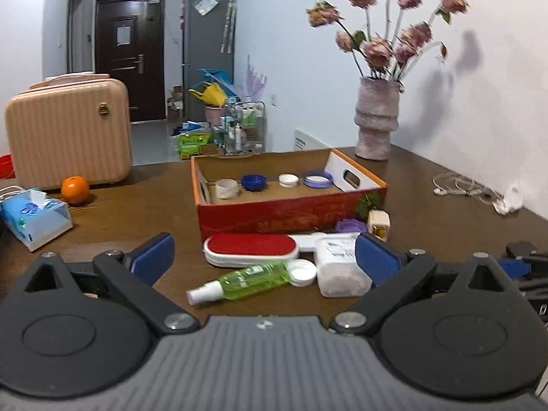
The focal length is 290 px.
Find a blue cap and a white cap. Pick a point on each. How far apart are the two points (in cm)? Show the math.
Blue cap: at (254, 182), depth ≈ 64.6 cm
White cap: at (303, 272), depth ≈ 36.4 cm
Difference across the image ≈ 12.5 cm
Depth difference = 64.6 - 36.4 = 28.2 cm
Distance = √(difference across the image² + depth difference²) = √(12.5² + 28.2²) = 30.8 cm
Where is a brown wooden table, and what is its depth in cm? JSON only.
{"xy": [444, 227], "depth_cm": 48.3}
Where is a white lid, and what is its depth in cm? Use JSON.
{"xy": [289, 180], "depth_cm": 64.3}
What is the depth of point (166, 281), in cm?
35.2
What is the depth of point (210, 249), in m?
0.389
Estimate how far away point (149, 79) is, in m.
4.467
